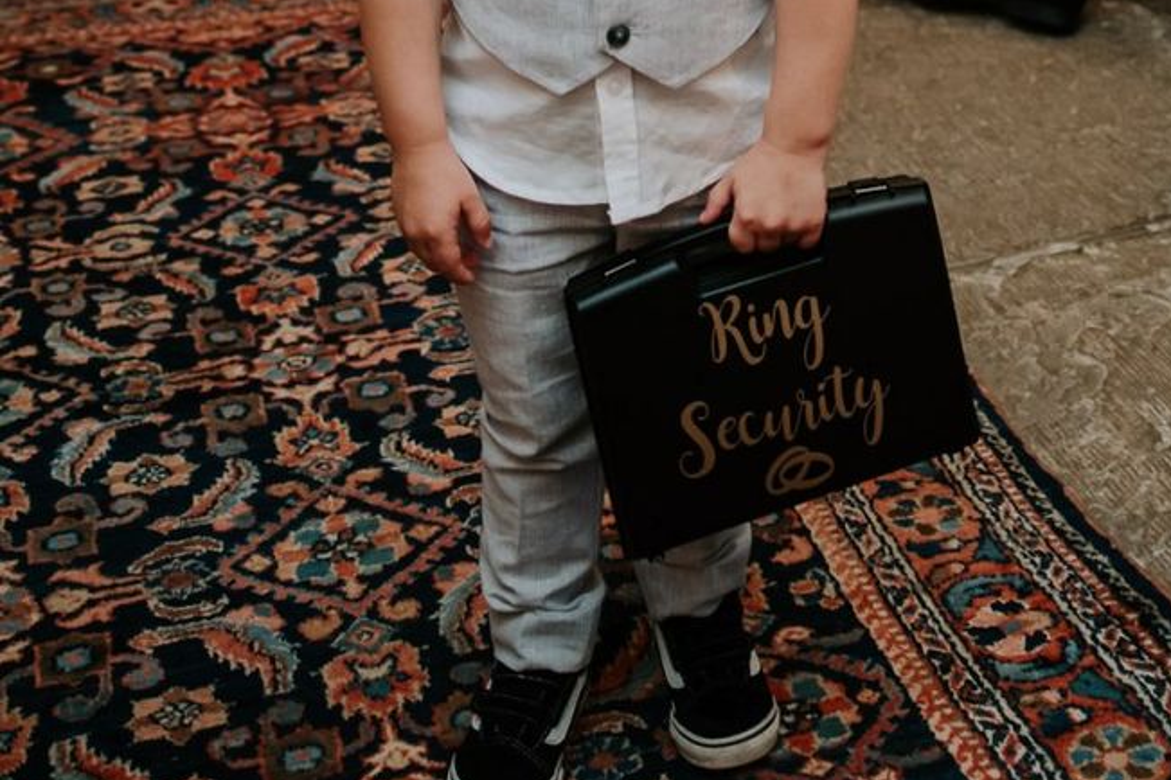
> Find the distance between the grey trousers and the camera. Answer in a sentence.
That's 1.74 meters.
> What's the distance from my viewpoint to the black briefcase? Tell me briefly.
Somewhere near 1.66 meters.
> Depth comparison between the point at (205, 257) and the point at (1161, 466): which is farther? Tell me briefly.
Probably the point at (205, 257).
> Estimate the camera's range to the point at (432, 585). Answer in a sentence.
I'd estimate 2.00 meters.
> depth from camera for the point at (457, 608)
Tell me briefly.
Approximately 1.98 meters.
